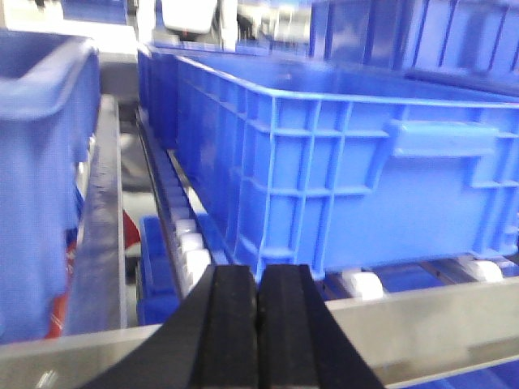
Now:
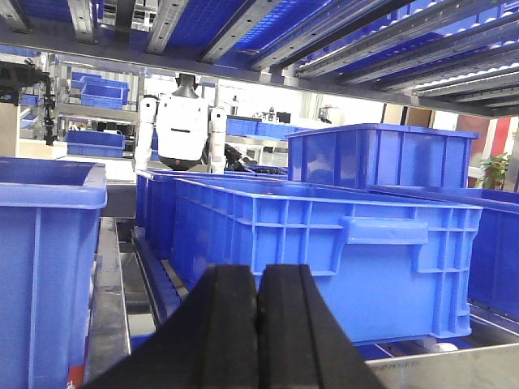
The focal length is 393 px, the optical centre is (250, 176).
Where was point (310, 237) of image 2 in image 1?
[345, 148]
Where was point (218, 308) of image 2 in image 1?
on the gripper
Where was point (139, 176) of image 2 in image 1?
[138, 50]
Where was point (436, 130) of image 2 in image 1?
[496, 1]
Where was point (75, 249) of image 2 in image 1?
[25, 173]
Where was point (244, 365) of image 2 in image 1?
on the gripper
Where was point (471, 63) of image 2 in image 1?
out of view
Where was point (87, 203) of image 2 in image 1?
[29, 110]
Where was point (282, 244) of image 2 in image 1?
[308, 158]
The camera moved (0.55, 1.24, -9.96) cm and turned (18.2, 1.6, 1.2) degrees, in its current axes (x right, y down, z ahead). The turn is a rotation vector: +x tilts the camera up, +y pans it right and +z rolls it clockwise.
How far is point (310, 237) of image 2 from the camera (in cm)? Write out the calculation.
Same point in image 1: (345, 148)
Lens distortion: small
Without the rotation = (345, 148) rotated by (-18.2, -1.6, -1.2) degrees = (337, 273)
Shift in y = 273 - 237 = 36 px
Pixels from centre = 273 - 176 = 97 px
Depth = (focal length * move down - pixels from centre * move ahead) / shift = (393 * 1.24 - 97 * (-9.96)) / 36 = (487.32 - (-966.12)) / 36 = 1453.44 / 36 = 40.4 cm
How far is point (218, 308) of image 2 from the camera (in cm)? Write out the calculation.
Same point in image 1: it moves with the camera, so can't triangulate
Depth by eye ~ 9.0 cm
